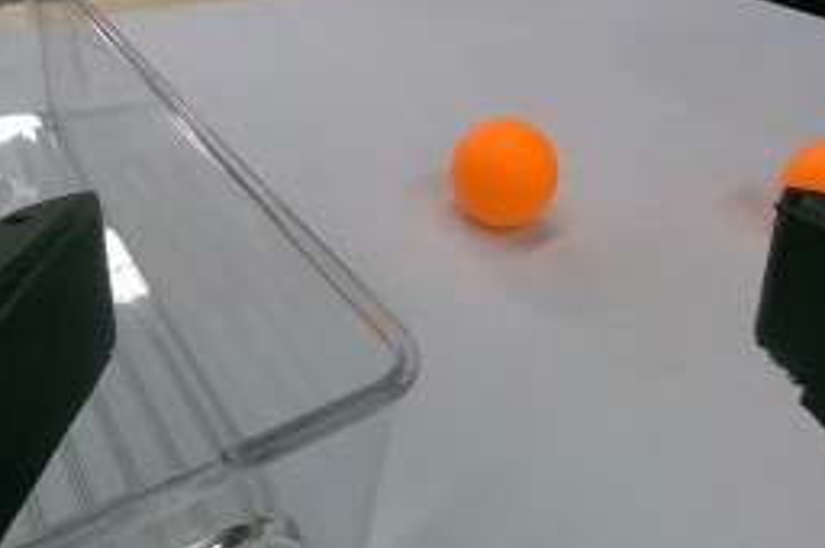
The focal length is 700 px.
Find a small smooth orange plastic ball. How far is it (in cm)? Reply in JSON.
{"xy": [504, 166], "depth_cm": 24.6}
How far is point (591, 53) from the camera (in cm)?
44.3
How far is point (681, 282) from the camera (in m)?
0.247
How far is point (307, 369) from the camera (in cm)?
13.5
